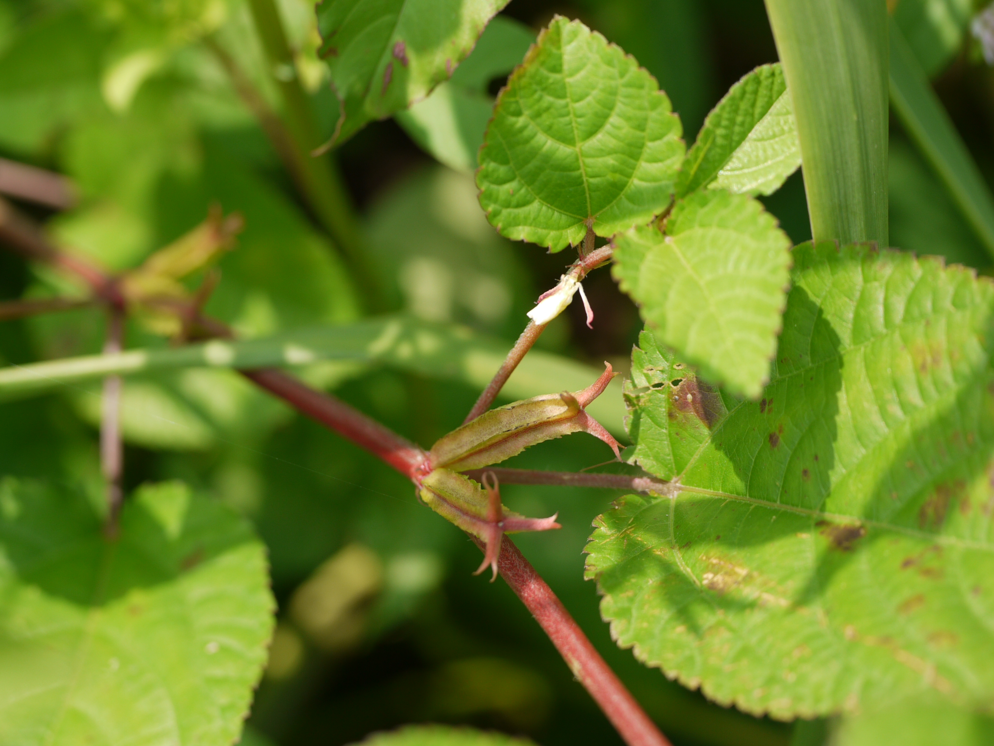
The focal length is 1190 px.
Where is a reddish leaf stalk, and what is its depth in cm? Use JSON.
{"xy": [532, 336], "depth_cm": 10.1}
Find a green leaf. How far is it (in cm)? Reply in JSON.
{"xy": [578, 142], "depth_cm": 10.4}
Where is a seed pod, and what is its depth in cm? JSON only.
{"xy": [522, 429], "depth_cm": 10.1}
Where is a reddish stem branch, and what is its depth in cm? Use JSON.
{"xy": [572, 479], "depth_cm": 10.2}
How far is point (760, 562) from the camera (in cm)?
10.1
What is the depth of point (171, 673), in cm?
12.7
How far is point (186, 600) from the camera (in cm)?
13.3
